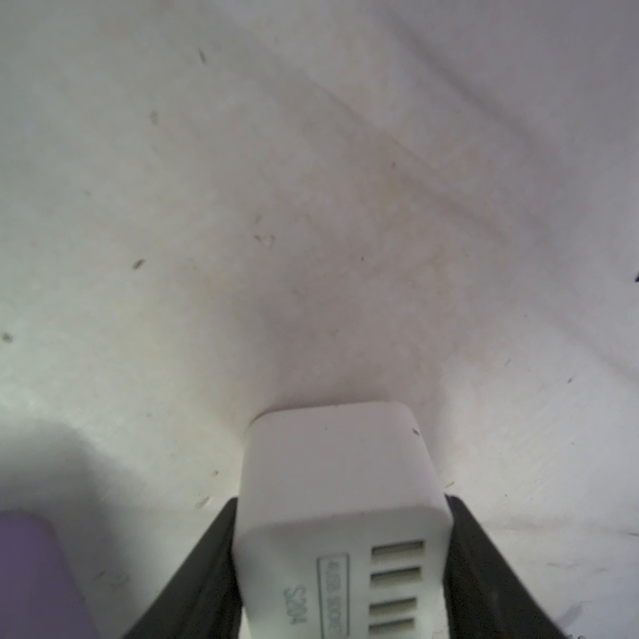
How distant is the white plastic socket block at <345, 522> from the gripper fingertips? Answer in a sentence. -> From the fingertips, the distance to the white plastic socket block at <345, 522> comes to 2.6 centimeters.
